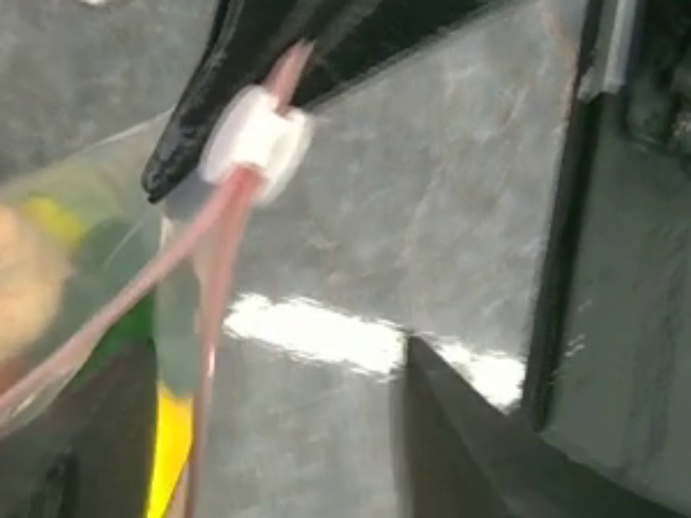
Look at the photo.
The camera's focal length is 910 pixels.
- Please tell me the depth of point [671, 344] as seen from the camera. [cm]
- Around 50.8 cm
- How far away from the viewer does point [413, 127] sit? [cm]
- Around 49.8 cm
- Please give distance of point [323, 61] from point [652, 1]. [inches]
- Around 18.3 in
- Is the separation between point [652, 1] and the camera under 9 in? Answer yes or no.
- No
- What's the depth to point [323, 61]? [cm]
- Around 13.6 cm
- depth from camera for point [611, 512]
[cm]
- Around 8.1 cm
